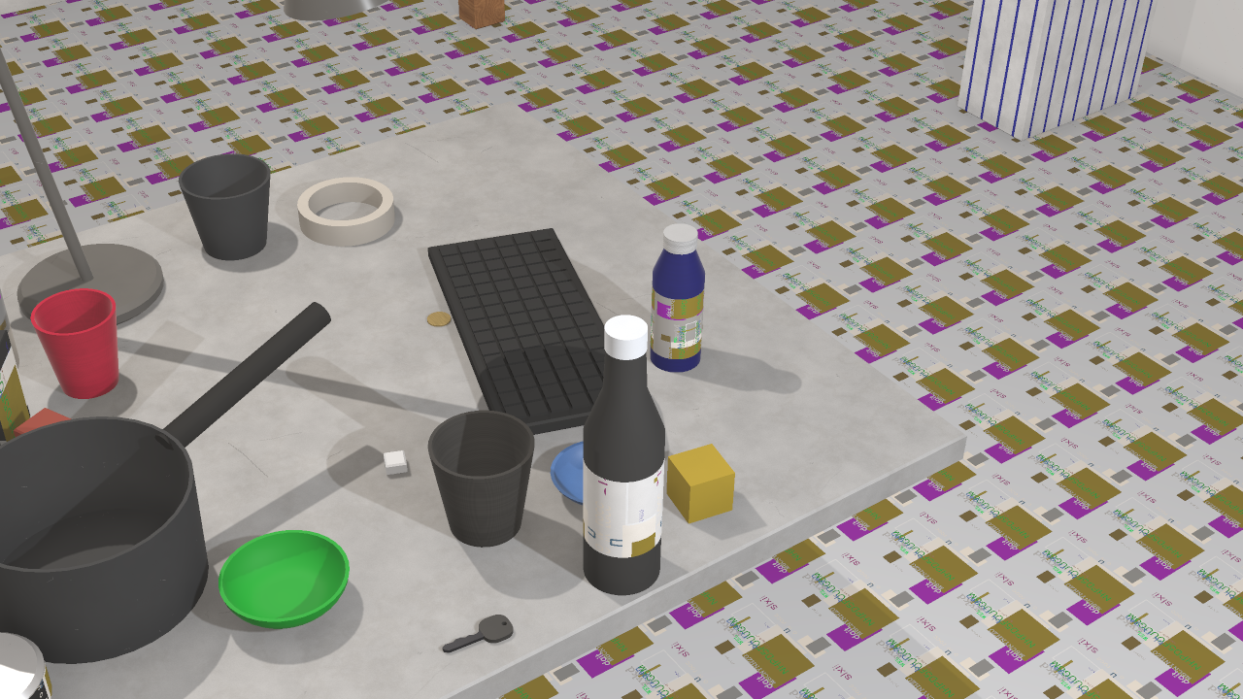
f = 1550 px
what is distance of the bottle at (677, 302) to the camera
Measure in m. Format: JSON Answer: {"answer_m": 1.37}
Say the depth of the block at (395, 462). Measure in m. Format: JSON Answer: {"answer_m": 1.29}
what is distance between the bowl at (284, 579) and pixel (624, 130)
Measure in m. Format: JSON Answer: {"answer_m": 2.44}
